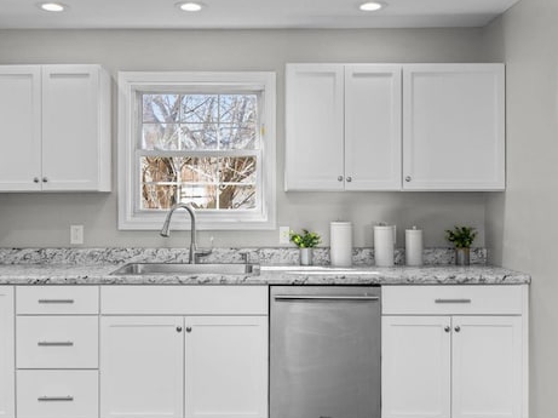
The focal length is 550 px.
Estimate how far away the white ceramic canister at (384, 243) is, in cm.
335.7
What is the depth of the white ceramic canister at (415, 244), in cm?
338.9
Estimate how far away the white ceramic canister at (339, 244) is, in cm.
335.5
